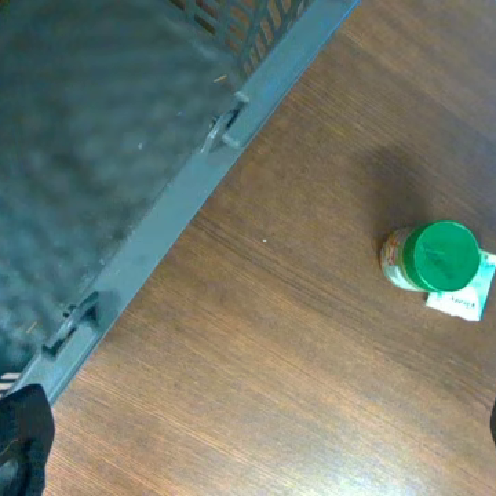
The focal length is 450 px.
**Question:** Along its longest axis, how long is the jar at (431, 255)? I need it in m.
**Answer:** Around 0.096 m, longest side.

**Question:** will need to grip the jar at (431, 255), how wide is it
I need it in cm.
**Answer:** Probably around 6.0 cm.

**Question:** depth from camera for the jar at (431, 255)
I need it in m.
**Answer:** 0.407 m from the camera.

